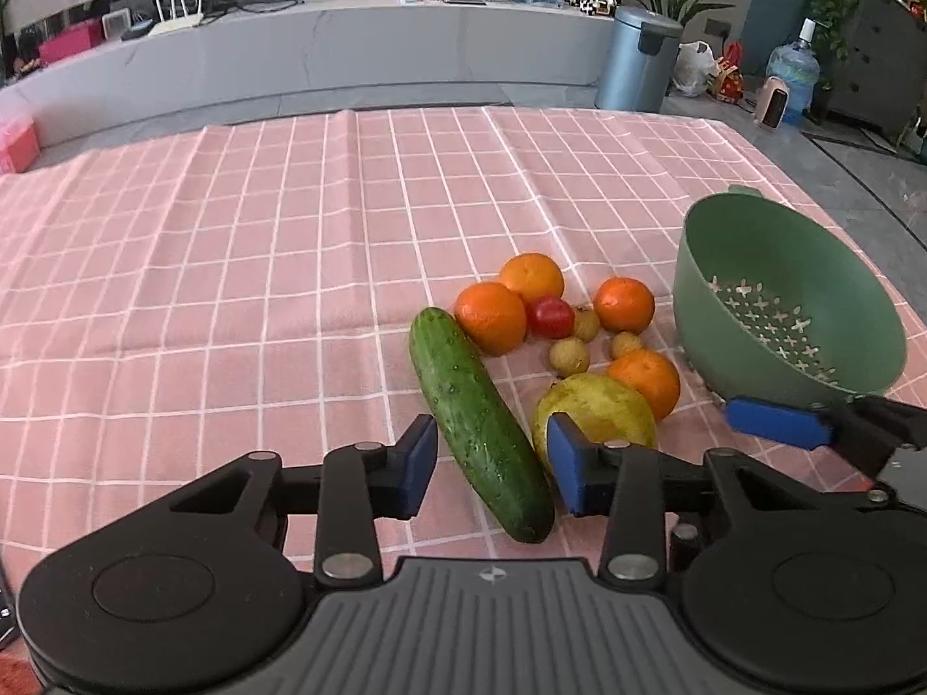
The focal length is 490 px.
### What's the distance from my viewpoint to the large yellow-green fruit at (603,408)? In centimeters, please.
22.3 cm

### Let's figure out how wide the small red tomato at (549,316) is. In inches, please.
1.2 in

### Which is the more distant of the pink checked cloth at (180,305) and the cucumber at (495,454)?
the pink checked cloth

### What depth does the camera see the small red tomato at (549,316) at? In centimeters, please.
29.9 cm

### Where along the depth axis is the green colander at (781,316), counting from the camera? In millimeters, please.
374 mm

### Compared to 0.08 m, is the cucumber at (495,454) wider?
nope

